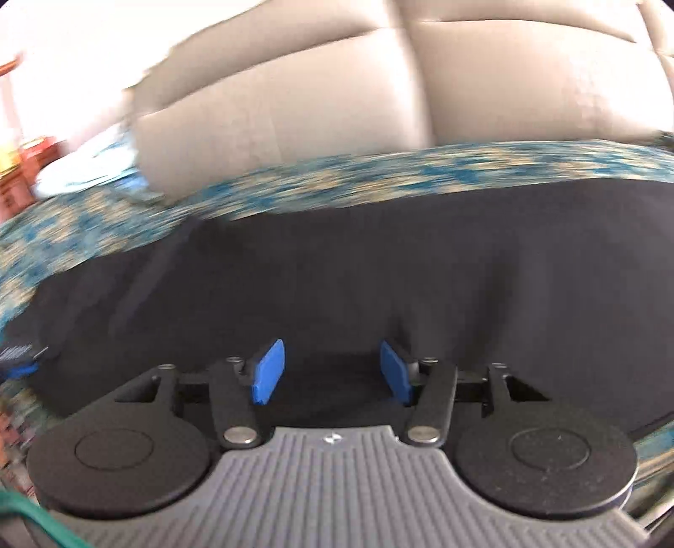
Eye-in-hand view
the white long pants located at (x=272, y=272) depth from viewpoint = not found
lens-to-pants located at (x=358, y=274) distance = 0.191 meters
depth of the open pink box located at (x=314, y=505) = no open pink box in this image
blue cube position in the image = not in this picture
